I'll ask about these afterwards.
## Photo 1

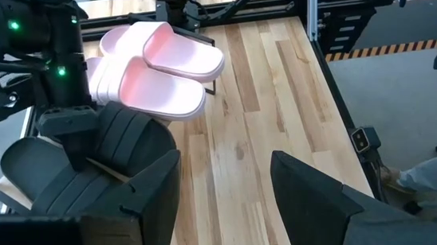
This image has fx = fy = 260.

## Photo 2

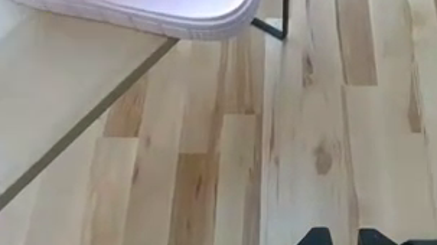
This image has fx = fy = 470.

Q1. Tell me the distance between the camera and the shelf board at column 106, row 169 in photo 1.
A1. Roughly 38.3 centimetres.

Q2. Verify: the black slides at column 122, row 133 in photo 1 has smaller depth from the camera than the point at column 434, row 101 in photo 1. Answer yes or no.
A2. Yes.

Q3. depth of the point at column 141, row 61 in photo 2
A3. Roughly 39.0 centimetres.

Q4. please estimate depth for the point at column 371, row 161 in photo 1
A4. Roughly 56.4 centimetres.

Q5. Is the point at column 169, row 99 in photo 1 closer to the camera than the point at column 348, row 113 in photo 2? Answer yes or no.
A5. Yes.

